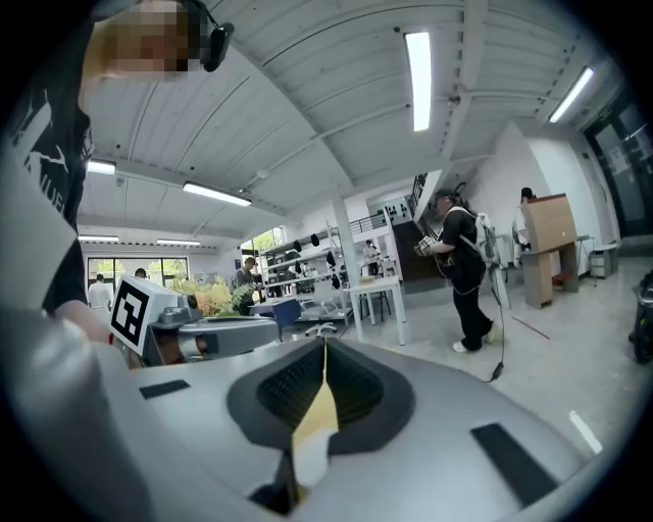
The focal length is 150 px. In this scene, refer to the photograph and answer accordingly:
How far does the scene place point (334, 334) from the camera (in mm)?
2313

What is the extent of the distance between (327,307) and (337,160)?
2372mm

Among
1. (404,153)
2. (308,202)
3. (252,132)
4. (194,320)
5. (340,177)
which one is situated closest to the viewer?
(194,320)

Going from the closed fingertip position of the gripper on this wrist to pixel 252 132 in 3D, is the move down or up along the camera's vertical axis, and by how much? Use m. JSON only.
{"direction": "up", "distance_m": 1.686}

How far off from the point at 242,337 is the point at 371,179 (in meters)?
3.39

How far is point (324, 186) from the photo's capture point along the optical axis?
10.236ft

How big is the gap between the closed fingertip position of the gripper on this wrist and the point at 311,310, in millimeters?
2636

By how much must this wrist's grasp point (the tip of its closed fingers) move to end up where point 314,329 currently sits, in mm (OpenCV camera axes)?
(-259, 1142, 2433)

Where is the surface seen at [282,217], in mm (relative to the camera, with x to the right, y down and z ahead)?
(-1238, -1135, 3785)

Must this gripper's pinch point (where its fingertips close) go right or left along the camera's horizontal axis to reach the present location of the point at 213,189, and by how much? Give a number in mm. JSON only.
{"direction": "left", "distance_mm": 1710}

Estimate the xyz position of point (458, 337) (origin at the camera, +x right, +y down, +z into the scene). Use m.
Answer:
(1.474, 0.879, 1.345)

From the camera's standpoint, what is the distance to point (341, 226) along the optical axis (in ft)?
10.45

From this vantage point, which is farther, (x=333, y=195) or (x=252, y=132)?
(x=333, y=195)

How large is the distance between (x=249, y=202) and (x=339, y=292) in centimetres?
230.0

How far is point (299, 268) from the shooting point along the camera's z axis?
3.08m

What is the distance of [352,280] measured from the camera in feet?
10.01

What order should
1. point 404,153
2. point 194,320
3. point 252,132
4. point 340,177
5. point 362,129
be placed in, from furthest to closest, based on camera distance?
1. point 340,177
2. point 404,153
3. point 362,129
4. point 252,132
5. point 194,320

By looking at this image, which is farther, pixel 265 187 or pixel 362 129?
pixel 265 187

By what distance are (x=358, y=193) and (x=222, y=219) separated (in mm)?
3390

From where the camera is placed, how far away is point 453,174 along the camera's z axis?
3052 millimetres

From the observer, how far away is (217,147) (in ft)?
4.89

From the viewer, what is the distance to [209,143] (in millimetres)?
1375

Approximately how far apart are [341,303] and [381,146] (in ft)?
9.29

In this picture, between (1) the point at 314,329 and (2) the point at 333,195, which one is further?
(2) the point at 333,195

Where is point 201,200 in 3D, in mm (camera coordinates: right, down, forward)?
(-2539, -1211, 2392)

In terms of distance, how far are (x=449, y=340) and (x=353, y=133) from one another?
2.98 metres

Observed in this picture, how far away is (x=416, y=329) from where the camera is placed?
1874mm
